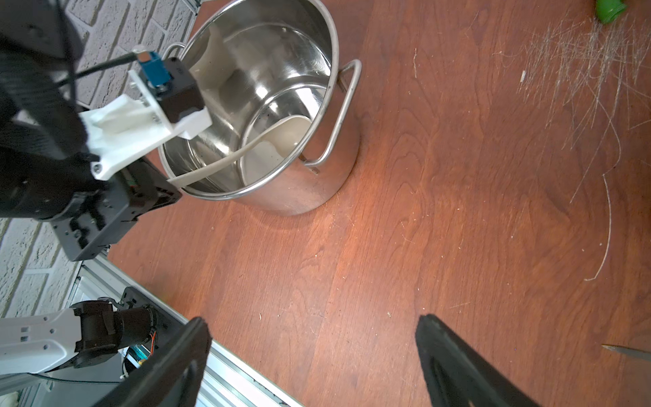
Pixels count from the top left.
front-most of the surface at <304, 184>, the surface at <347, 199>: The surface at <304, 184>
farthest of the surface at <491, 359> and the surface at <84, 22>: The surface at <84, 22>
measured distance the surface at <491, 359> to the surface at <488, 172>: 21.4 cm
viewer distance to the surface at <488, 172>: 31.5 cm
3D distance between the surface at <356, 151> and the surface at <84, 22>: 67.3 cm
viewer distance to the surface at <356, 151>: 35.5 cm
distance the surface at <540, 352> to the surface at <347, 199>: 27.8 cm
